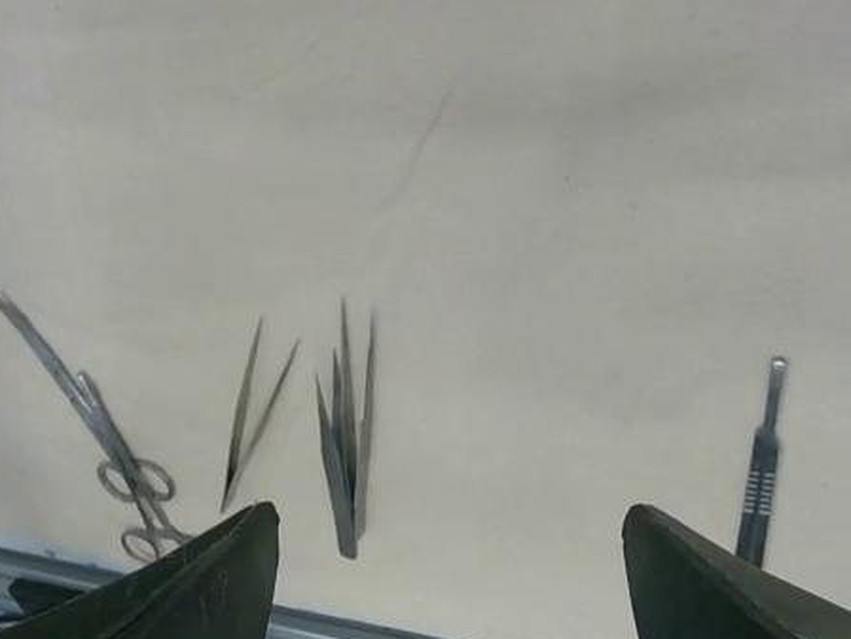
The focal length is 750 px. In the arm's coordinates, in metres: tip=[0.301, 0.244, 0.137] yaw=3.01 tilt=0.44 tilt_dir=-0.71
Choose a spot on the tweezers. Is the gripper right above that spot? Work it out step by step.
Tweezers: at (347, 438)
Going straight down, the gripper lands at: (593, 275)
Error right in the image ~ -0.101 m
Error up in the image ~ -0.097 m
Image right, in the arm's axes = (cos(yaw), sin(yaw)) = (cos(3.01), sin(3.01)) = (-0.991, 0.131)
Image up, in the arm's axes = (-sin(yaw), cos(yaw)) = (-0.131, -0.991)
Move = error right * image right + error up * image up = -0.101 * (-0.991, 0.131) + (-0.097) * (-0.131, -0.991) = (0.113, 0.083) m
Goal = tip + move = (0.301, 0.244) + (0.113, 0.083) = (0.414, 0.327) m
Distance to move = sqrt(0.113**2 + 0.083**2) = 0.140 m
Lined up (within 0.02 m)? 0.140 >= 0.02, so no
